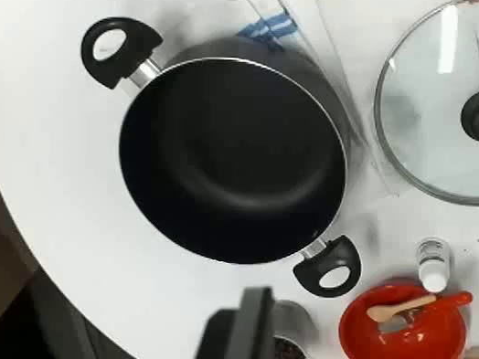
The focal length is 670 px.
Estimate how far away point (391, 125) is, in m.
0.765
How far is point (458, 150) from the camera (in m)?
0.774
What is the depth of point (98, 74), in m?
0.656
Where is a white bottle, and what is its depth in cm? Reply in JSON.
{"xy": [433, 254], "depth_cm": 83.0}
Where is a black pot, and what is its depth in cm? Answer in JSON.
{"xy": [235, 135], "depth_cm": 79.6}
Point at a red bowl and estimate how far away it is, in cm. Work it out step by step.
Pixel: (409, 354)
Opposite edges: (339, 331), (465, 331)
Apparent span = 465 - 339 = 126 px
Physical span ≈ 16.4 cm
Depth = focal length × physical span / apparent span = 670 × 16.4 / 126 = 87.2 cm
